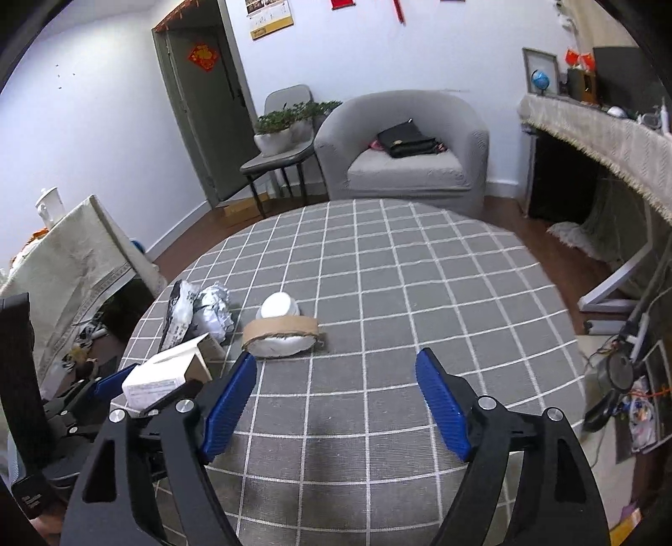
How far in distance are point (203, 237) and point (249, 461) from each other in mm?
1975

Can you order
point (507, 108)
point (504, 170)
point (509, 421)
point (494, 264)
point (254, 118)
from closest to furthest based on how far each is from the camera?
point (509, 421) < point (494, 264) < point (507, 108) < point (504, 170) < point (254, 118)

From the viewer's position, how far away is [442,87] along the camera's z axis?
104.9 cm

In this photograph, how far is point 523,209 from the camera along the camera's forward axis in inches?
45.15

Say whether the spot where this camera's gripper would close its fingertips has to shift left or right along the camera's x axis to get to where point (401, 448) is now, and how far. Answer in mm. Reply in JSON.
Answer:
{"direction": "right", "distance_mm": 39}

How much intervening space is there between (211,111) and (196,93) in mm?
270

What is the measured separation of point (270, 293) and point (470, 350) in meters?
0.198

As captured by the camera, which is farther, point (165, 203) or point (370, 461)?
point (165, 203)

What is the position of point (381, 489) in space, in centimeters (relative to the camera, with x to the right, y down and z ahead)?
(2.6, 11.9, 11.2)

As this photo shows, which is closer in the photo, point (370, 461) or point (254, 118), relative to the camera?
point (370, 461)

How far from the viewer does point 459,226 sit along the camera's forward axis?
0.940ft

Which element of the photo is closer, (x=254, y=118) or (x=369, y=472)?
(x=369, y=472)

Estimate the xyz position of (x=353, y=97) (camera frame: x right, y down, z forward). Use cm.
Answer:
(10.8, -112.2, 126.2)

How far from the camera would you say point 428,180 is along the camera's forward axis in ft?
2.986

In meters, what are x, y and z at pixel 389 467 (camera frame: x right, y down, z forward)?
(0.032, 0.109, 0.122)

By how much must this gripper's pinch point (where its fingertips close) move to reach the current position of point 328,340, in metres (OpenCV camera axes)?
(-0.007, 0.010, 0.077)

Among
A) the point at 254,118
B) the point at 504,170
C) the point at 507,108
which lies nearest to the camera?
the point at 507,108

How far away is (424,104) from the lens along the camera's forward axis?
3.469 ft

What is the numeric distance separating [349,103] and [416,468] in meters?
1.455

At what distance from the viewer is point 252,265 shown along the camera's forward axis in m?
0.314

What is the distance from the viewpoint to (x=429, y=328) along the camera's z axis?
0.192m

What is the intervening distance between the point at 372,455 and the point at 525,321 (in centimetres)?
15.8

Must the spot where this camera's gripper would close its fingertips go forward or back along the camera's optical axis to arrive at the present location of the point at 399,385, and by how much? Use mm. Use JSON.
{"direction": "forward", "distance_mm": 34}

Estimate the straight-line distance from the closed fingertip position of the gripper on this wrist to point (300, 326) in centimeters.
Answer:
6.7

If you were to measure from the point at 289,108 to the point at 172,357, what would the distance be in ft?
5.206

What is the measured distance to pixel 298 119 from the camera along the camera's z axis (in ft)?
4.076

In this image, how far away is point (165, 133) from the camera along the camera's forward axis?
1.590m
